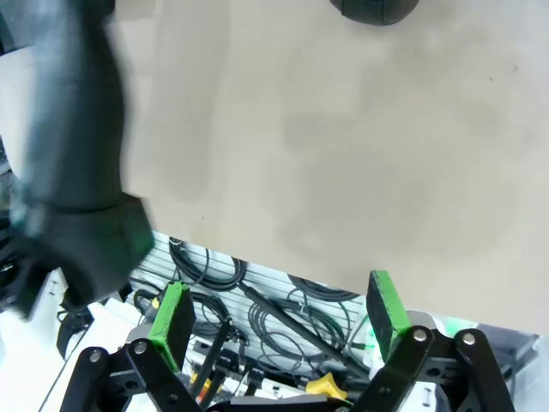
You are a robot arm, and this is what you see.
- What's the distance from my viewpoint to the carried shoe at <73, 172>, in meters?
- ~0.141 meters
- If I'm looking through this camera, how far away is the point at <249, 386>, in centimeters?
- ~79.9 centimeters
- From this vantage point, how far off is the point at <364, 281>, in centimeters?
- ~35.4 centimeters
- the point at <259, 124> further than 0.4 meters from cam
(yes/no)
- no
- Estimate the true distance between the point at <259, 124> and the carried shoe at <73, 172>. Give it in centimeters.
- ~19.1 centimeters
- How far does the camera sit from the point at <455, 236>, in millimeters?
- ~281 millimeters
